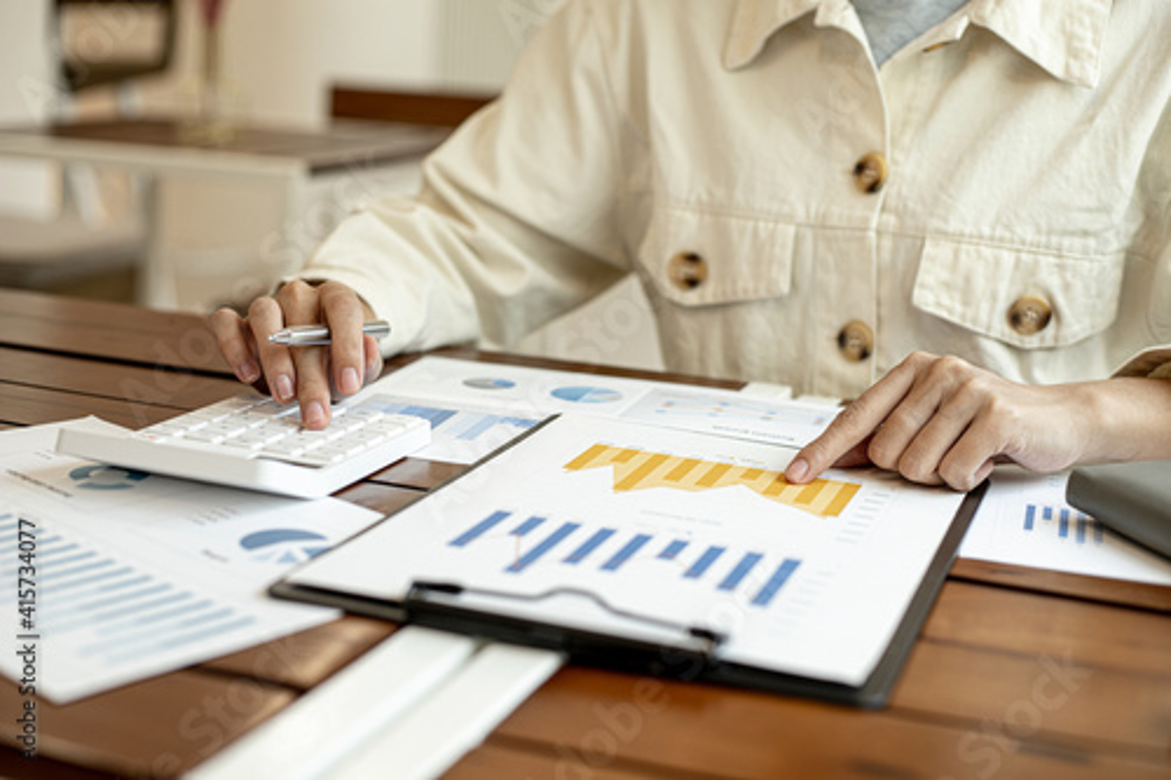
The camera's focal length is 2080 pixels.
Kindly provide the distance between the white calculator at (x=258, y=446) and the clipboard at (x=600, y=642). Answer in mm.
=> 249
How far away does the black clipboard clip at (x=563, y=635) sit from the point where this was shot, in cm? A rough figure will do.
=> 74
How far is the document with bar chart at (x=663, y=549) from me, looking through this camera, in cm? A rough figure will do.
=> 82
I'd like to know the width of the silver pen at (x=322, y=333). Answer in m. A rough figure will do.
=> 0.01
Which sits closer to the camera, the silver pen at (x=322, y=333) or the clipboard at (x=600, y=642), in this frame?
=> clipboard
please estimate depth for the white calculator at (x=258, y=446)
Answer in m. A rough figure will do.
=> 0.92
